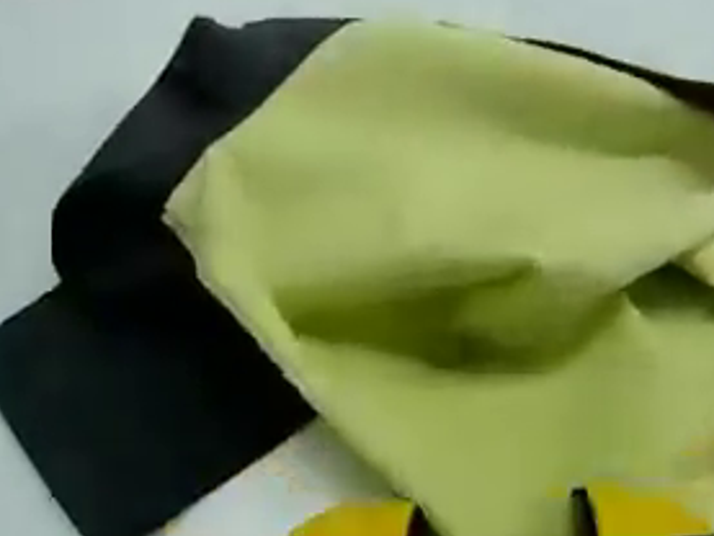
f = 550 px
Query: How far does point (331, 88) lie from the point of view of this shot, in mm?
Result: 169 millimetres
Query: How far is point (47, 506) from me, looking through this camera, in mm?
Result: 122 millimetres
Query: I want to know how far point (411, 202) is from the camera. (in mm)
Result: 142 millimetres
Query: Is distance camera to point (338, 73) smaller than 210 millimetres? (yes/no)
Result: yes
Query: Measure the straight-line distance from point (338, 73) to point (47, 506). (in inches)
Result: 6.2 inches
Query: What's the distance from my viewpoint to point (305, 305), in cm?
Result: 13.9 centimetres
